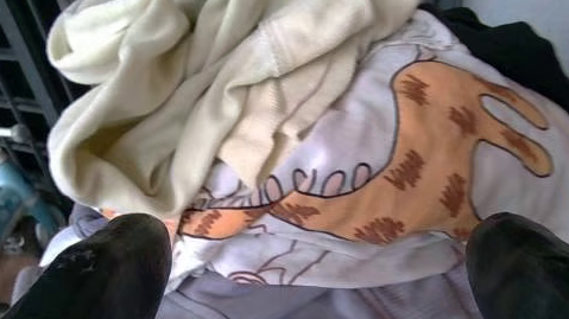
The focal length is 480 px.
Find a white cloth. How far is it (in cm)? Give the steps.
Location: (530, 167)
Edge pixels: (365, 59), (392, 283)
Size in pixels = sqrt((392 - 365)**2 + (283 - 59)**2) = 226 px
Physical size ~ 10.0 cm
Depth = focal length * physical size / size in pixels = 480 * 10.0 / 226 = 21.2 cm
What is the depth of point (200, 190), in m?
0.201
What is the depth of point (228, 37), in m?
0.202
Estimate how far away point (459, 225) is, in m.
0.201
